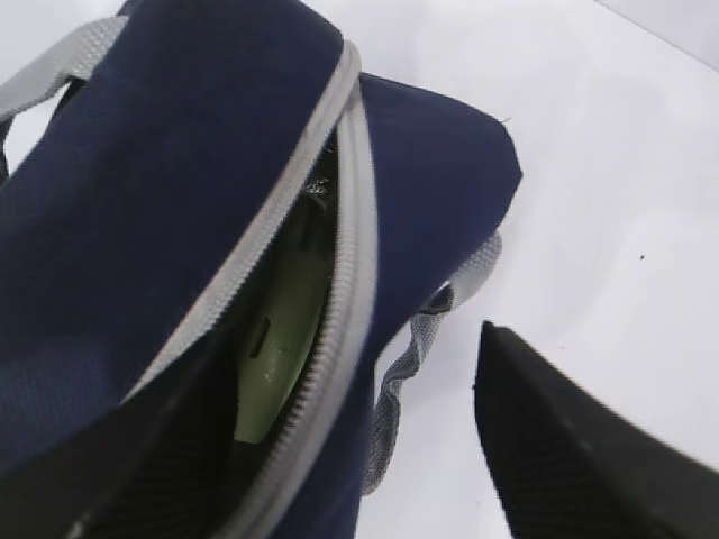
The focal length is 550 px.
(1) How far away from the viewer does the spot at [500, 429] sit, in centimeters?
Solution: 10.5
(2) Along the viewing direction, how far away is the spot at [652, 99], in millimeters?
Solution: 442
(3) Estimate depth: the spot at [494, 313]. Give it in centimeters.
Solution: 39.3
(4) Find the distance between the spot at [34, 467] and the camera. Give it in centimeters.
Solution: 7.1
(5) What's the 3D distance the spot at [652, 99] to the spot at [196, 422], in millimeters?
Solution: 459
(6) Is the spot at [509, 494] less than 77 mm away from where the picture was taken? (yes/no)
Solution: no
